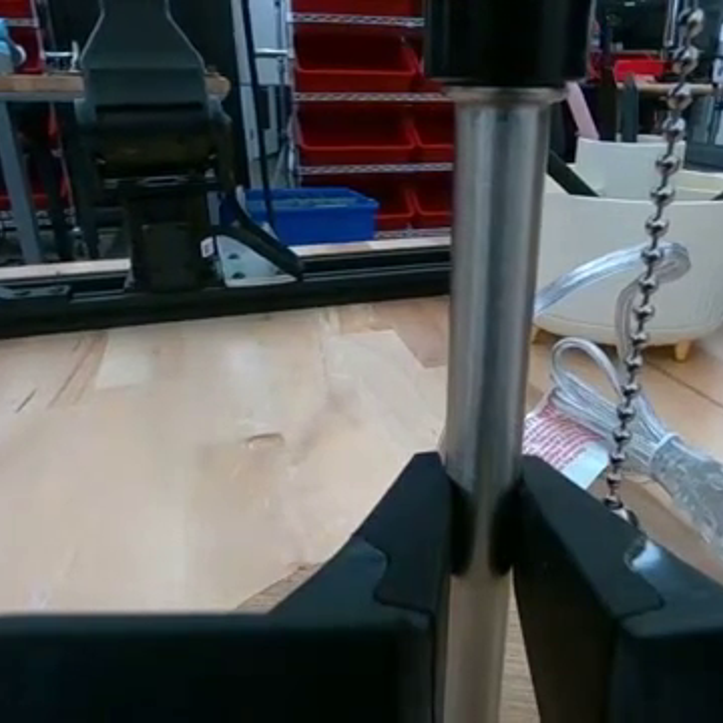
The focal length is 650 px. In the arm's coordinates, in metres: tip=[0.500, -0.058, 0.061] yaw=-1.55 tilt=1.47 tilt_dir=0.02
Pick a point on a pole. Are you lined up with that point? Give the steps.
Pole: at (489, 302)
Going straight down, the gripper lands: below the image
Gap right in the image ≈ -0.002 m
Gap up in the image ≈ -0.013 m (as if seen from straight overhead; perspective puts the point's pixel above the landing spot)
Image right, in the arm's axes = (cos(yaw), sin(yaw)) = (cos(-1.55), sin(-1.55)) = (0.021, -1.000)
Image up, in the arm's axes = (-sin(yaw), cos(yaw)) = (1.000, 0.021)
Move = gap right · image right + gap up · image up = -0.002 · (0.021, -1.000) + (-0.013) · (1.000, 0.021) = (-0.013, 0.002) m
New position = tip + move = (0.500, -0.058) + (-0.013, 0.002) = (0.487, -0.056) m
Length of the move = √((-0.013)² + 0.002²) = 0.013 m
Lined up (within 0.02 m)? 0.013 < 0.02, so yes
